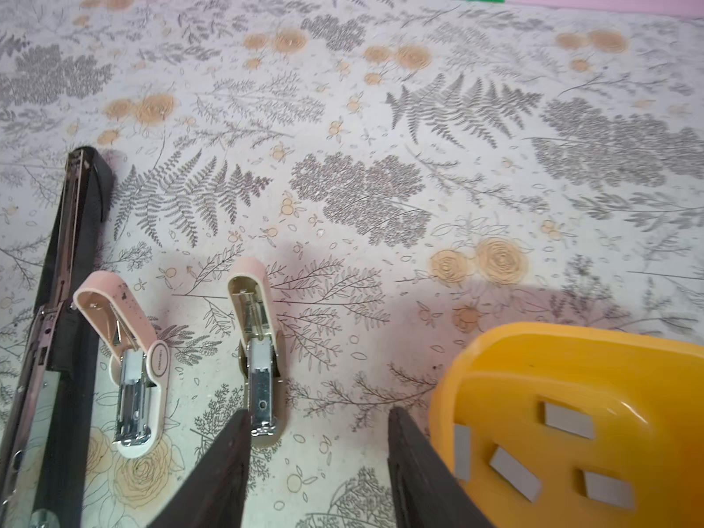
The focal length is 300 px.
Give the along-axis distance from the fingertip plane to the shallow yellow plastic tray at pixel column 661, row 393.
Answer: 5.2 cm
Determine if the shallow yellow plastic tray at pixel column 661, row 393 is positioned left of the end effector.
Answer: no
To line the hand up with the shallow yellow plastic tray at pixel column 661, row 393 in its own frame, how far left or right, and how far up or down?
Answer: right: 19.3 cm, down: 5.1 cm
